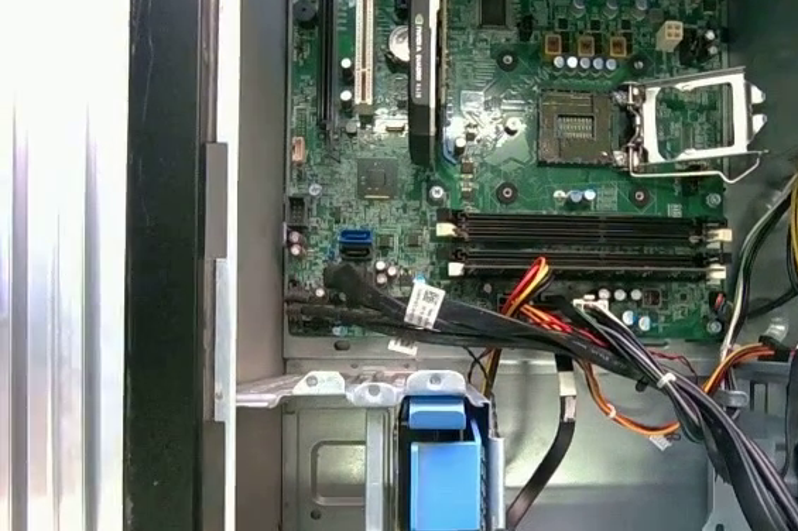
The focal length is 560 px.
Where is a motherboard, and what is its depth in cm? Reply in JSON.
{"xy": [462, 126], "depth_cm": 30.8}
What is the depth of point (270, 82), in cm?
27.6
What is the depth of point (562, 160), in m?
0.309
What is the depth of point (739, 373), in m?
0.293
